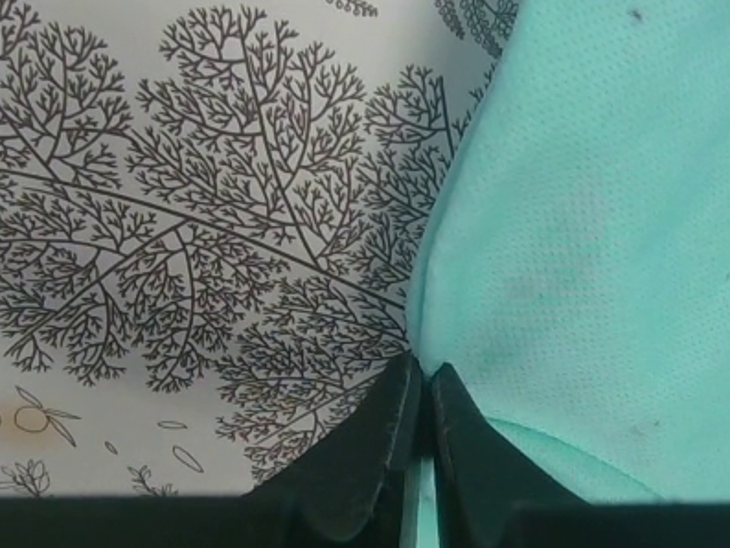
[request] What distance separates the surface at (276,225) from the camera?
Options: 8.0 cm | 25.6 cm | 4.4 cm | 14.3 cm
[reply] 14.3 cm
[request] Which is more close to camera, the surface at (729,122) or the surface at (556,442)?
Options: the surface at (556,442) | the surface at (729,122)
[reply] the surface at (729,122)
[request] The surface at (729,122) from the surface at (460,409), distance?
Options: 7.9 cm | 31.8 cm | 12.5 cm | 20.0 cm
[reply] 7.9 cm
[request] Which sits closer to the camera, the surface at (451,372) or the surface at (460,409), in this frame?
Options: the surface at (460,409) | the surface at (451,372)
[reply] the surface at (460,409)
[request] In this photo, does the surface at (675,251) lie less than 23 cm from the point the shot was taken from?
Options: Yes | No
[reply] Yes
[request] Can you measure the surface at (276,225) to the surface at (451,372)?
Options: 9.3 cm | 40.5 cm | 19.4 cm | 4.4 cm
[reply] 4.4 cm
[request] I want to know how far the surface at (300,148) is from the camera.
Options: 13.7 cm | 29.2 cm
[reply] 13.7 cm
